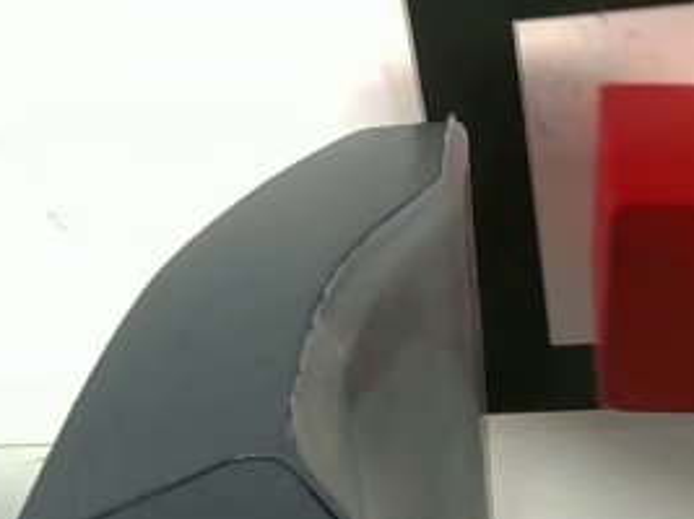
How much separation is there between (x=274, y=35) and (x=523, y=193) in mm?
53

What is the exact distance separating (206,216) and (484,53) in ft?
0.212

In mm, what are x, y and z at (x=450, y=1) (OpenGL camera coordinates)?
(18, 43, -168)

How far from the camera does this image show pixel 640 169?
5.77 inches

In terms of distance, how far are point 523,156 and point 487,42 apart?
0.023 meters

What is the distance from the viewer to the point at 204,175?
0.644ft

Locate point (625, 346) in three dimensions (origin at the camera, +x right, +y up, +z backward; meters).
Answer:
(0.043, -0.013, -0.153)

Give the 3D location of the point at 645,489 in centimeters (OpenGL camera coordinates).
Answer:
(6.7, -5.2, -22.4)

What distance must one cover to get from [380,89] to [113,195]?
0.193ft

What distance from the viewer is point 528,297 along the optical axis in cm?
20.0

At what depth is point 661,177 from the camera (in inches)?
5.69

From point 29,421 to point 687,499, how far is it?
15.2 cm

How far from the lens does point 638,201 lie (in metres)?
0.140

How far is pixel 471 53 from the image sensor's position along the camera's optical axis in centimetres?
17.3

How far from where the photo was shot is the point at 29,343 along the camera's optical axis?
0.752ft

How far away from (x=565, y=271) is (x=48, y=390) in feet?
0.394

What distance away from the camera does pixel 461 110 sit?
17.9 cm

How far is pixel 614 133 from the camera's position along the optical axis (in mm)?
157
